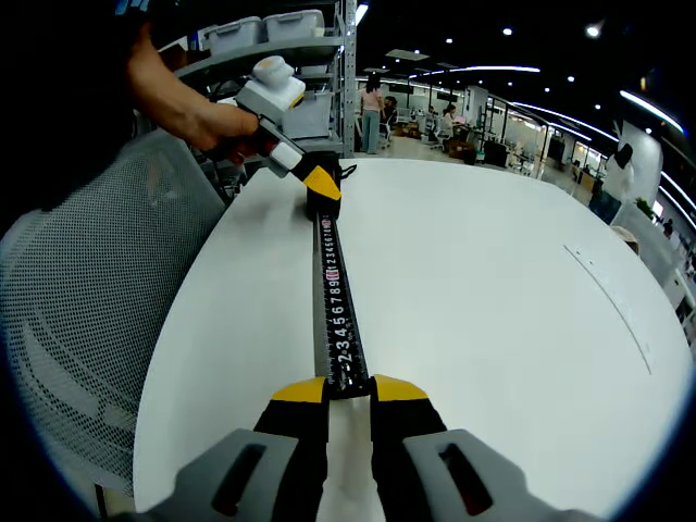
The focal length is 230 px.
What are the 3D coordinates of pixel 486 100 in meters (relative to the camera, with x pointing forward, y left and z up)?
(4.005, -3.517, 4.401)

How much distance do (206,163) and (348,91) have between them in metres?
0.75

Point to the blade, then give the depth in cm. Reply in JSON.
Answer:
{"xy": [335, 315], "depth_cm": 15.2}

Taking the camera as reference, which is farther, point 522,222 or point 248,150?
point 522,222

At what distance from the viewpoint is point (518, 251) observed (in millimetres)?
260

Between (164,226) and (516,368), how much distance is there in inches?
16.45

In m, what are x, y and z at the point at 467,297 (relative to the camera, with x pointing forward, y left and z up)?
(0.200, -0.111, -0.027)

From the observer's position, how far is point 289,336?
0.17 metres

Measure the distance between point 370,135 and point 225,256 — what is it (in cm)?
405.7

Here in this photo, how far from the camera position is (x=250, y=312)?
18.6cm

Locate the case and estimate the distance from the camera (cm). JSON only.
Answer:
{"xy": [325, 204], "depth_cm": 28.4}

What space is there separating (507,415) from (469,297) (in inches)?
4.65

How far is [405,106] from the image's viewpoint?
4934 millimetres

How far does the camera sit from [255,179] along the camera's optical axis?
18.48 inches

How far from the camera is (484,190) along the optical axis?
442 mm

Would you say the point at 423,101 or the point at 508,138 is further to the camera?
the point at 423,101

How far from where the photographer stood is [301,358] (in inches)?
6.12

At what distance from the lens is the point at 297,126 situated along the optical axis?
1.03m

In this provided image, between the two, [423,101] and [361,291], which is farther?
[423,101]
